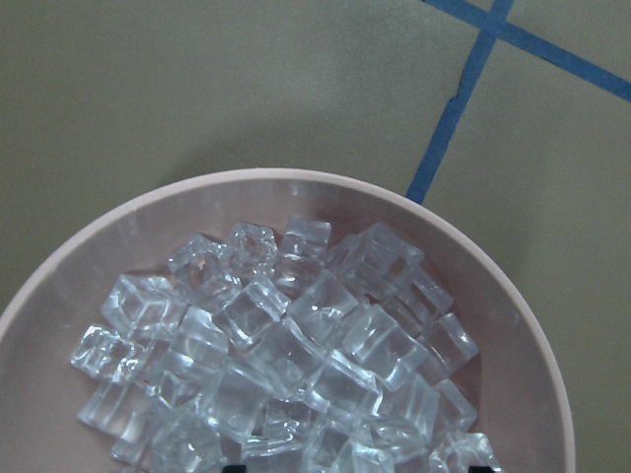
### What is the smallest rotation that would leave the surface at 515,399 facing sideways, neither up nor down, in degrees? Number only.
13

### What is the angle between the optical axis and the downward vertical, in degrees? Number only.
3

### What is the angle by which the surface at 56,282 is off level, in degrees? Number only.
80

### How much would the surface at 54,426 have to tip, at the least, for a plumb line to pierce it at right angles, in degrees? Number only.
74

